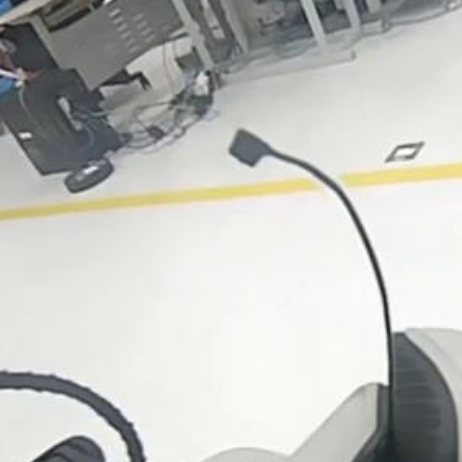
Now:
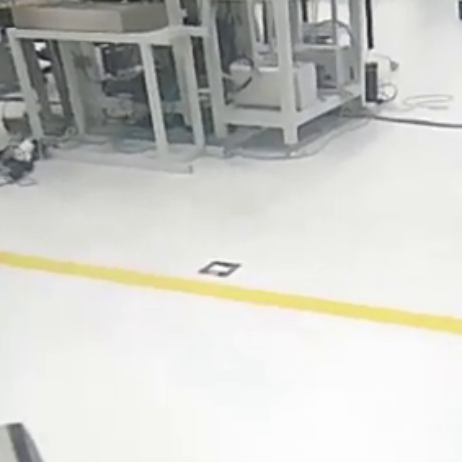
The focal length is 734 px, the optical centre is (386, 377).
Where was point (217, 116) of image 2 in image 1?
out of view
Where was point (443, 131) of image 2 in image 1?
out of view
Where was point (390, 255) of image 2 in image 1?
out of view
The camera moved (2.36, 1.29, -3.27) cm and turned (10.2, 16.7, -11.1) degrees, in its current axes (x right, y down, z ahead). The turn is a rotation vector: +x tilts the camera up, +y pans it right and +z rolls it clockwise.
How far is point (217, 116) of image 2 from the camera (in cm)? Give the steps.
Match in image 1: out of view, so can't triangulate
Depth by eye ≈ 402.3 cm
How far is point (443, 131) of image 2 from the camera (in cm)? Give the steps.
Match in image 1: out of view, so can't triangulate
Depth by eye ≈ 436.9 cm
